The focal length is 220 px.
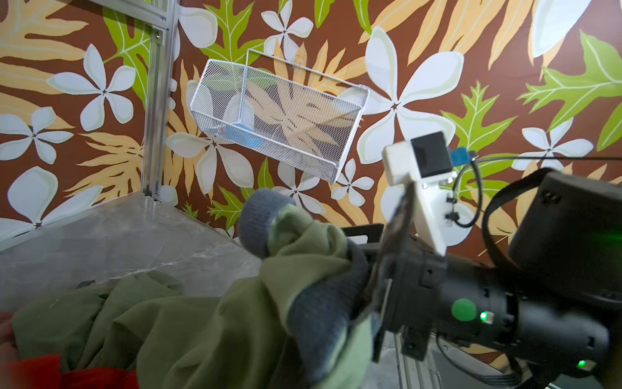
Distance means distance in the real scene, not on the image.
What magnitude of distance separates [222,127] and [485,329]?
1.275 ft

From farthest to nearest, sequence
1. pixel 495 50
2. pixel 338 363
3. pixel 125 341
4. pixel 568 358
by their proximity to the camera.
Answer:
pixel 495 50, pixel 125 341, pixel 568 358, pixel 338 363

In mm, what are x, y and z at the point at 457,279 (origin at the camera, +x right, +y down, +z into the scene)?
(103, 57, 151)

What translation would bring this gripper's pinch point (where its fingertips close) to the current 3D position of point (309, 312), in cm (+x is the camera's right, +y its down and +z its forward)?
(0.0, -0.7, -0.8)

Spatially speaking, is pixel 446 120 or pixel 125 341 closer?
pixel 125 341

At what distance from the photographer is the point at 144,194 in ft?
1.950

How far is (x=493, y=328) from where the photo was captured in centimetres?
14.4

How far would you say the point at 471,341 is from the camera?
0.152m

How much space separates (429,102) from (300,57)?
254mm

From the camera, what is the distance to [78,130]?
41.0cm

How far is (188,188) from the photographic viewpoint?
0.607 m

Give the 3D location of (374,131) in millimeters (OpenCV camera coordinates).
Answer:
(128, -113, 432)

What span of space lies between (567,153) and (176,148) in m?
0.817

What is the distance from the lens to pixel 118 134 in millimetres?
483

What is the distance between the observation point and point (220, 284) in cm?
44.4

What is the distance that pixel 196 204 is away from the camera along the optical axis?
621mm

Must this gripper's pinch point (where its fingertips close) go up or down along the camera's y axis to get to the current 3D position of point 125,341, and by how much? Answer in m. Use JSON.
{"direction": "down", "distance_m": 0.102}

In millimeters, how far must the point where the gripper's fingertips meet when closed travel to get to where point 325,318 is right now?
14

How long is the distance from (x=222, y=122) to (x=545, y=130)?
0.536 meters

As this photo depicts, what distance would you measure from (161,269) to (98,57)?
1.247 feet

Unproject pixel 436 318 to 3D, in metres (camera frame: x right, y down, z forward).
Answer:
(0.088, 0.081, 0.150)

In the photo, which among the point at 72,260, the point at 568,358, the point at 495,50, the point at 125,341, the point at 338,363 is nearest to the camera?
the point at 338,363

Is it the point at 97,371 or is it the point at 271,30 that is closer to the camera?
the point at 97,371

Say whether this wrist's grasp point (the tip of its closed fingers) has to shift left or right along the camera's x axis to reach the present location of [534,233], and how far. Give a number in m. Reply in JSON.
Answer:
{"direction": "right", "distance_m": 0.145}

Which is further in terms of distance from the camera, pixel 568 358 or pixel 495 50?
pixel 495 50

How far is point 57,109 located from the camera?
36.8 cm

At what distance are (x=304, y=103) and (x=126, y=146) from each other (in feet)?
1.416
